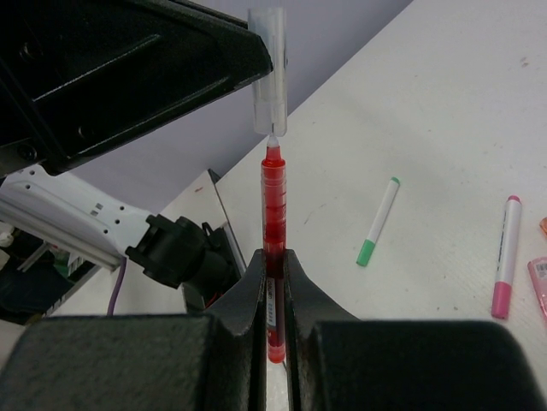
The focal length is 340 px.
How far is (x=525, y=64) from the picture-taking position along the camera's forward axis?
1.357 feet

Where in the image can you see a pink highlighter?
(539,289)

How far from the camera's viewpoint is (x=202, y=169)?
0.732 meters

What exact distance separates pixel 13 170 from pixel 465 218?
14.84 inches

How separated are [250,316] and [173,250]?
1.207 ft

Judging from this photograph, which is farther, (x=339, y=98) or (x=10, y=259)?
(x=10, y=259)

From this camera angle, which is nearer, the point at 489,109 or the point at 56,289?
the point at 489,109

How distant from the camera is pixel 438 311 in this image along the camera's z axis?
32.4 cm

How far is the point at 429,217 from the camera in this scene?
0.381m

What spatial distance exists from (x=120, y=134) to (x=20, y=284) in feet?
5.365

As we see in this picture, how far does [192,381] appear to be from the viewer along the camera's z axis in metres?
0.031

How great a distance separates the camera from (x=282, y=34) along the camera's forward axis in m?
0.104

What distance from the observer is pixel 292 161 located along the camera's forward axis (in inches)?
23.15

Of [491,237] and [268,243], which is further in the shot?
[491,237]

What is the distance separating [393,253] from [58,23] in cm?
35.9

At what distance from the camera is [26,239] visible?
128.7cm

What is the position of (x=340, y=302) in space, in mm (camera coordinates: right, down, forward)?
(70, 107, 390)

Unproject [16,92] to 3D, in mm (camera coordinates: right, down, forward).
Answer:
(-85, -38, 107)
